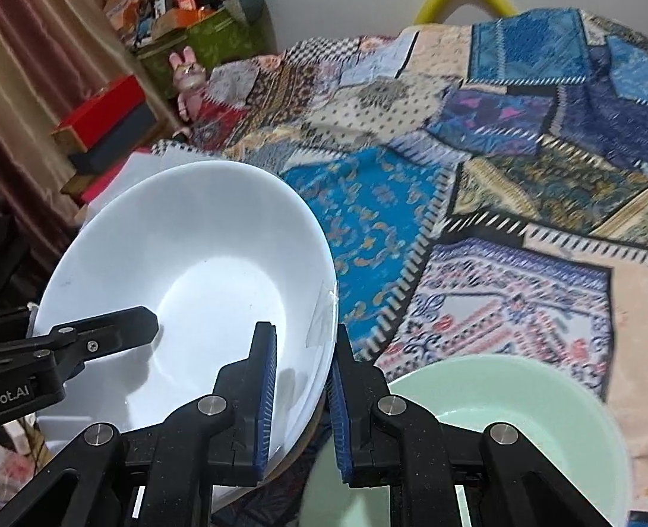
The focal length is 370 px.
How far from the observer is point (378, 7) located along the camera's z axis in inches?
50.25

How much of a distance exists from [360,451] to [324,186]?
0.34 m

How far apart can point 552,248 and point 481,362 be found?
135 mm

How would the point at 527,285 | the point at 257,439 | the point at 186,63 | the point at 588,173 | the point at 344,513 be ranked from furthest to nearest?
the point at 186,63, the point at 588,173, the point at 527,285, the point at 344,513, the point at 257,439

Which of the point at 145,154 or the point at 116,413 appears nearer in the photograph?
the point at 116,413

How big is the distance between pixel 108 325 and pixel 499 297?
248 millimetres

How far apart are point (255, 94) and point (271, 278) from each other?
35.74 inches

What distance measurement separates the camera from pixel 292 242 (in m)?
0.14

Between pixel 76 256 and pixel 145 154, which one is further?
pixel 145 154

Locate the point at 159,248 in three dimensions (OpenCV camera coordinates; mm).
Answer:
(-82, -7, 171)

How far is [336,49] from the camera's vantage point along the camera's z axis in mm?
876

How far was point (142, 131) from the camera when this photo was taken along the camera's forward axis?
0.95 meters

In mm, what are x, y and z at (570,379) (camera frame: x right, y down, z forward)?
(150, 71, 178)

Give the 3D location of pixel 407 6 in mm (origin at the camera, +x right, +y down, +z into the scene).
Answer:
(372, -1054, 1229)

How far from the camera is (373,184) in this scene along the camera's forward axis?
1.275 ft

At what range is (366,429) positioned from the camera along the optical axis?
0.08 m

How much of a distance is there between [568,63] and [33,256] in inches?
76.74

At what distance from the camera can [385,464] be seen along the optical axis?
0.221ft

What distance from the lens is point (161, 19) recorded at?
114.9cm

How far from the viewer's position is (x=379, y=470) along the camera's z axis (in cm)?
6.7

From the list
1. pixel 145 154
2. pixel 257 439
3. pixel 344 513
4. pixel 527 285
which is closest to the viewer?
pixel 257 439

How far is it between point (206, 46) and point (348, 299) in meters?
1.43
